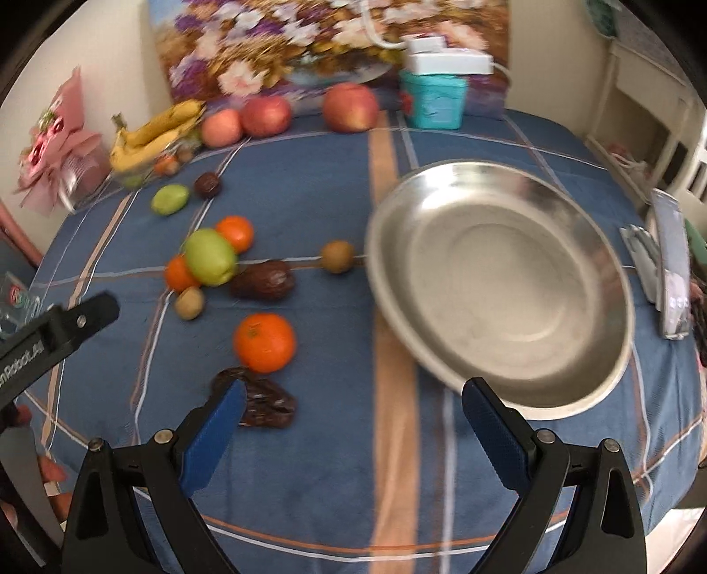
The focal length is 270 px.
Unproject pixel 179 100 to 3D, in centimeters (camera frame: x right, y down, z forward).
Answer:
(-31.3, -36.7, 30.9)

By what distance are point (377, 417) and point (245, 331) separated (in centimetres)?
9.6

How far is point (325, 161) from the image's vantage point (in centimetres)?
27.7

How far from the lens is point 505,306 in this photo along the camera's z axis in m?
0.179

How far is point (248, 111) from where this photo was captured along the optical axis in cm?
30.2

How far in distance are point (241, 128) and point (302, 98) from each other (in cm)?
10.9

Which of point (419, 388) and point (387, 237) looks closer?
point (419, 388)

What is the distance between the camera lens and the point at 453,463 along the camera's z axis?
13.4 cm

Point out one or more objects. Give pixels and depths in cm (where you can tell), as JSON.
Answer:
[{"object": "wrinkled dark date", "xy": [265, 406], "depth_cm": 14.3}, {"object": "small brown fruit", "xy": [338, 256], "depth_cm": 19.2}, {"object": "large green mango", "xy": [210, 256], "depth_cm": 17.6}, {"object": "round steel plate", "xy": [499, 309], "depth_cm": 17.9}, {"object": "phone", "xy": [672, 274]}]

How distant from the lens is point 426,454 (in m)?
0.139

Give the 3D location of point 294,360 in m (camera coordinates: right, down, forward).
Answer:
(-0.038, 0.038, 0.176)

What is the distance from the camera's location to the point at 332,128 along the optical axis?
12.19 inches

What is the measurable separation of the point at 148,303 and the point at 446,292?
10.60 inches

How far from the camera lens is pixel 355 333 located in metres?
0.182

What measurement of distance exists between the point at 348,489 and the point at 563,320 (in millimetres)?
199

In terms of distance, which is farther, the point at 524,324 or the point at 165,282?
the point at 165,282

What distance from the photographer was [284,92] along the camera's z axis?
32.8cm
